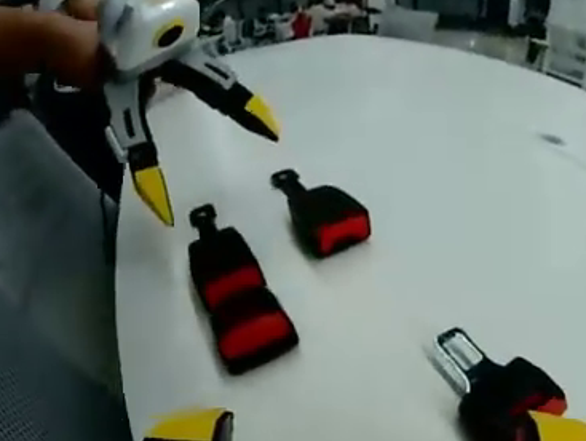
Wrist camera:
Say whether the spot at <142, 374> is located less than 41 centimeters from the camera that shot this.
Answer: Yep
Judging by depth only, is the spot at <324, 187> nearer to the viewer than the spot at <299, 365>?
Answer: Nope
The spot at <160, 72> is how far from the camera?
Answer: 28.2 centimeters
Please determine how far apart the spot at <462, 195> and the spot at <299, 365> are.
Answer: 24.3 centimeters
